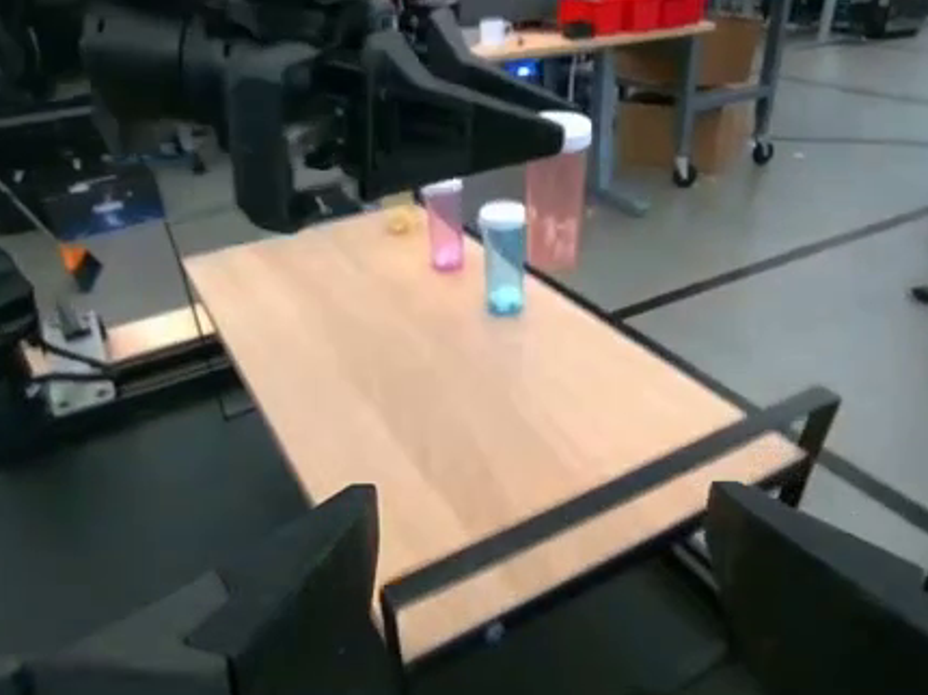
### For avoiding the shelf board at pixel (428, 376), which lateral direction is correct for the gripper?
right

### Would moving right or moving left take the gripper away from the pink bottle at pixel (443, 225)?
right

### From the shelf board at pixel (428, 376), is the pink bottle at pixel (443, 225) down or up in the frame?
up

